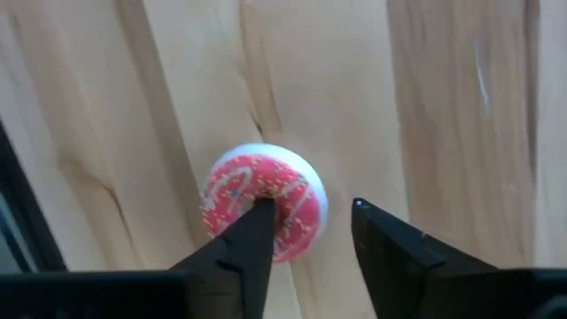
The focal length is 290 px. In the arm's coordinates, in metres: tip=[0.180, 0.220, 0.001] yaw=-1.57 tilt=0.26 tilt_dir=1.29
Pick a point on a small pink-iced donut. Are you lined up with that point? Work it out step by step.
Small pink-iced donut: at (259, 171)
Going straight down, the gripper lands at: (316, 209)
Offset right in the picture ≈ -0.020 m
Offset up in the picture ≈ 0.015 m
Picture right, in the arm's axes = (cos(yaw), sin(yaw)) = (cos(-1.57), sin(-1.57)) = (0.001, -1.000)
Picture up, in the arm's axes = (-sin(yaw), cos(yaw)) = (1.000, 0.001)
Move = offset right × picture right + offset up × picture up = -0.020 × (0.001, -1.000) + 0.015 × (1.000, 0.001) = (0.015, 0.020) m
New position = tip + move = (0.180, 0.220) + (0.015, 0.020) = (0.195, 0.240) m
Length of the move = √(0.015² + 0.020²) = 0.025 m
Lined up (within 0.02 m)? 0.025 ≥ 0.02, so no
